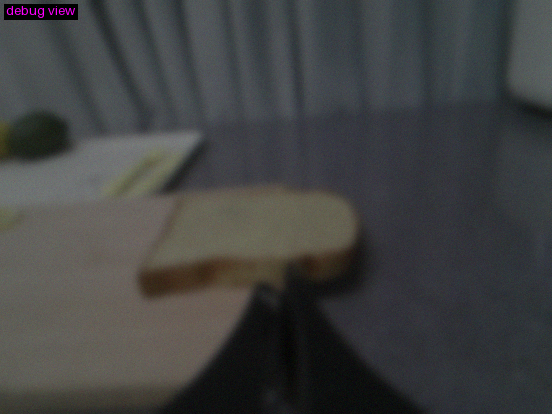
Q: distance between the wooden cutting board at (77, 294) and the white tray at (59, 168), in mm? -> 375
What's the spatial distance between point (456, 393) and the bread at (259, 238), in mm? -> 143
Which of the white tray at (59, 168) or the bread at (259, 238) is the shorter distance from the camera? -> bread
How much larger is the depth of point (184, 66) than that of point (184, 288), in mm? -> 471
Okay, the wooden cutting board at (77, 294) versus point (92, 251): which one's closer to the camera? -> wooden cutting board at (77, 294)
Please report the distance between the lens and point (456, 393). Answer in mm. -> 198
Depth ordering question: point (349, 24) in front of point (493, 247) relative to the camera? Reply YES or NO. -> NO
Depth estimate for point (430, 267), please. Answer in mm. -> 293
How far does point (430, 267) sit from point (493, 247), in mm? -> 55
